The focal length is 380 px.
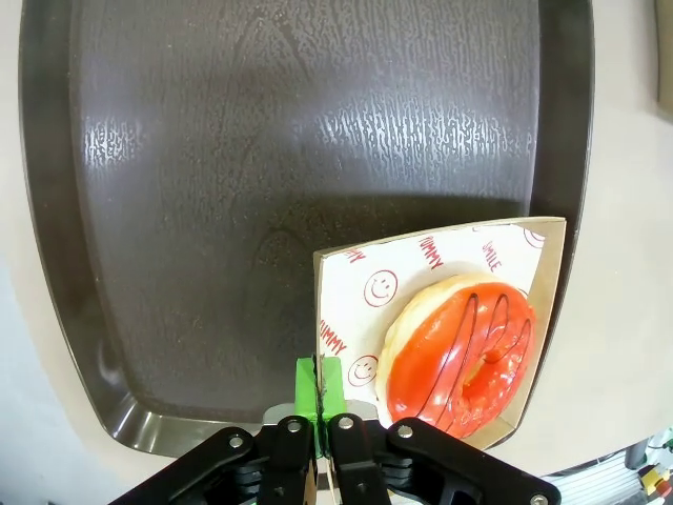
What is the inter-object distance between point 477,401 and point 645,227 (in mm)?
179

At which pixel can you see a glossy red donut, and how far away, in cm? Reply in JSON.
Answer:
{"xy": [463, 352], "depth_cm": 15.7}

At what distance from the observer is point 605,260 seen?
0.212 metres

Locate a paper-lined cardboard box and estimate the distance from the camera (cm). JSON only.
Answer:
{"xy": [547, 254], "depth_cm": 17.3}

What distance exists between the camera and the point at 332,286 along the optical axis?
14.5cm

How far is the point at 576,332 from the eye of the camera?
233mm

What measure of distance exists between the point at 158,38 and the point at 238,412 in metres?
0.232

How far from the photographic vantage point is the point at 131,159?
6.93 inches

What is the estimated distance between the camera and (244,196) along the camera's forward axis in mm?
186

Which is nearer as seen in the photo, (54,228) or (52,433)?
(54,228)

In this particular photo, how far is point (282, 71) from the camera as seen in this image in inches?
6.47

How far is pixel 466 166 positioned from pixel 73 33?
224 mm

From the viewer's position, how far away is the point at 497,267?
0.559 ft

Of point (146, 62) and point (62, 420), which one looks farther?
point (62, 420)

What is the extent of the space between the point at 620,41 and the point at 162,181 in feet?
0.937

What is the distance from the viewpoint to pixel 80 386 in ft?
0.770

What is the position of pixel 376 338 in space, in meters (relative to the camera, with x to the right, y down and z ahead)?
(0.021, 0.034, 0.164)

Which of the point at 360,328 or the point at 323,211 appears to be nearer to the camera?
the point at 360,328

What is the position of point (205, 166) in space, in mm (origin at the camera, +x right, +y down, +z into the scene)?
(-62, -46, 180)
